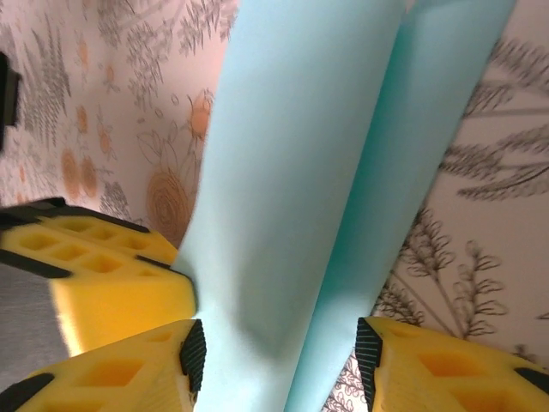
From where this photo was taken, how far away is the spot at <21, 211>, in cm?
It's about 12.6 cm away.
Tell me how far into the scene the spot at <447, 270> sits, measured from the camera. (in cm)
That's 8.0 cm.
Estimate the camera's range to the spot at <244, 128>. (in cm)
9.2 cm, roughly.
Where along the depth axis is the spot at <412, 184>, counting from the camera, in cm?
It's roughly 8.2 cm from the lens.
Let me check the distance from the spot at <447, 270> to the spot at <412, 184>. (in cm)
I get 2.2 cm.
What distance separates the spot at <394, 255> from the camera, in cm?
8.8 cm from the camera.
